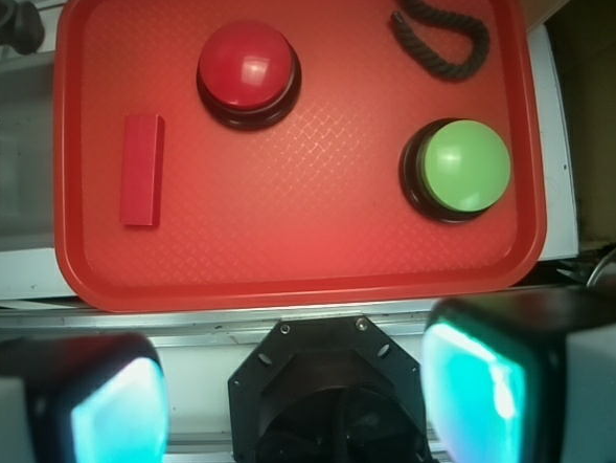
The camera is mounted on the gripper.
depth from camera for the red tray at (293,214)
A rough figure will do. Tell me briefly.
Its depth is about 11 inches.

What is the depth value of the red button at (246,66)? A rough figure will do. Tell me briefly.
About 10 inches.

Is the point at (492,65) more remote from the camera than the point at (222,63)? (yes/no)
Yes.

Guess how far the point at (226,305) is from the lens. A rough figure will do. Tell me briefly.
I'd say 11 inches.

The point at (529,140) and the red tray at (293,214): distance? A rough figure will do. Tell me briefly.
I get 8 inches.

What distance separates the point at (58,202) from the camera? A rough figure will do. Tell me briefly.
About 11 inches from the camera.

